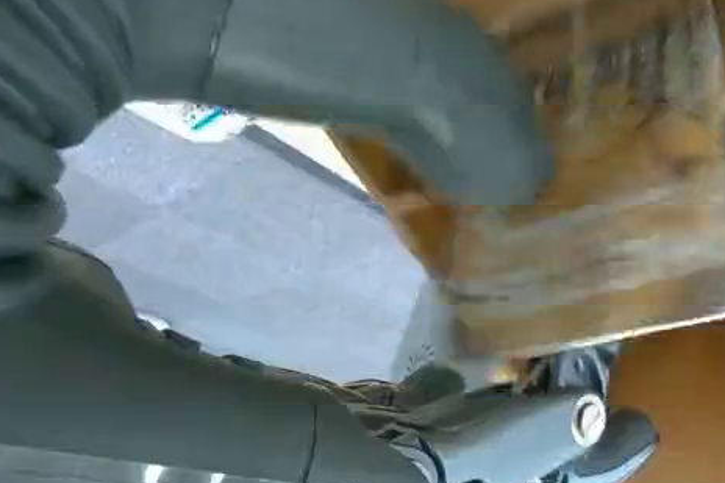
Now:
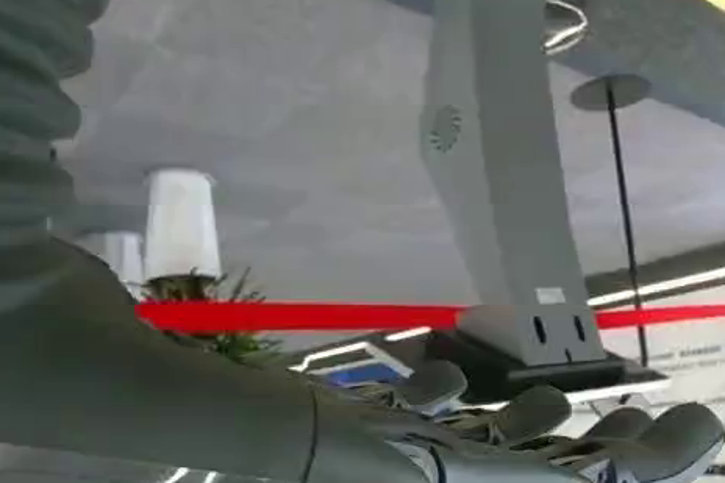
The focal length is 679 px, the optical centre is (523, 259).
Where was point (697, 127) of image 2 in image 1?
hidden
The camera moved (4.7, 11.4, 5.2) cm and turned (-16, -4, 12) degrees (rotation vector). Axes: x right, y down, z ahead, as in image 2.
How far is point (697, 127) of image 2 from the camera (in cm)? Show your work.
In image 1: hidden, so can't triangulate
Estimated depth ~ 297.5 cm
